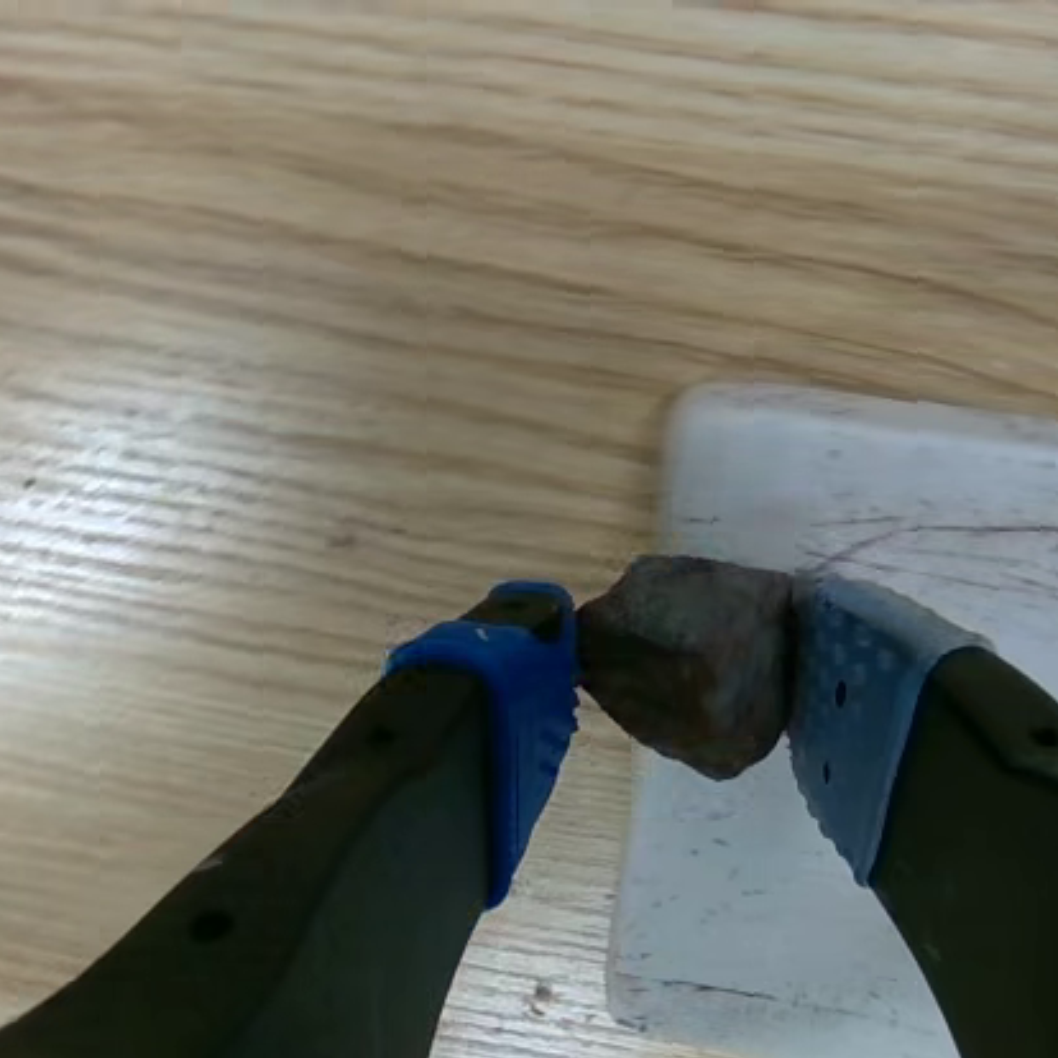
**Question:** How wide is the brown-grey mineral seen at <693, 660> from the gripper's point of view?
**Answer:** Approximately 1.1 inches.

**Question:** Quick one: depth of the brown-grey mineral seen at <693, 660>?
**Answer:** 4.9 inches.

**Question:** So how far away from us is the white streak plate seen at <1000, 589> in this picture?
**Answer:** The camera is 4.3 inches from the white streak plate seen at <1000, 589>.

